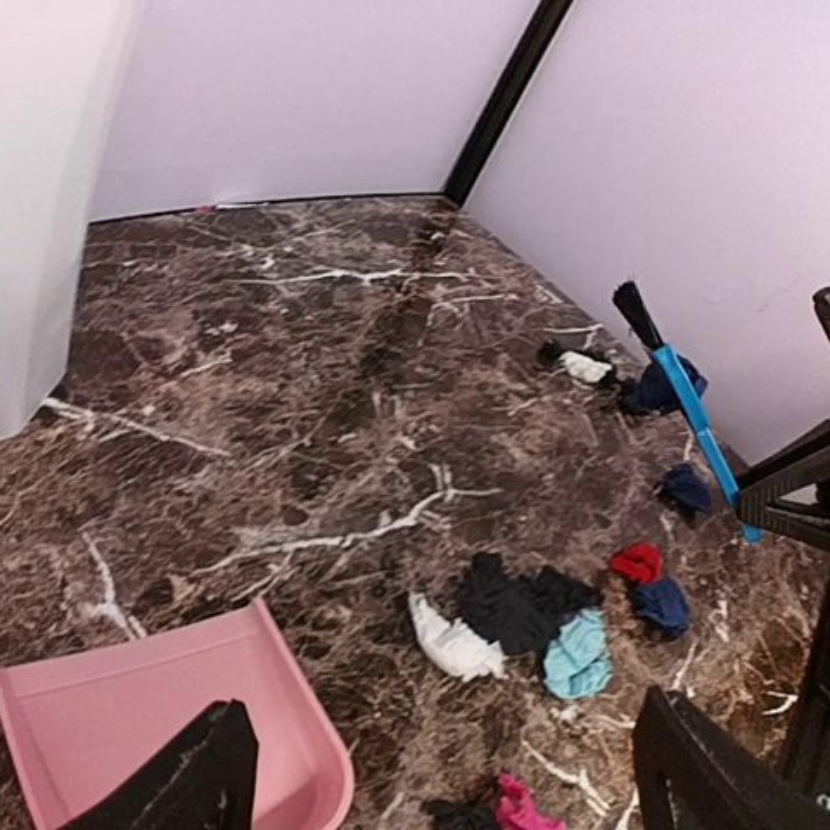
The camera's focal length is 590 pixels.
To reach the pink dustpan from the image centre, should the gripper move towards or away from the image's left edge?
[a] towards [b] away from
[a] towards
If the pink dustpan is the target, which direction of camera turn would worsen the aim, left or right?
[a] right [b] left
[a] right
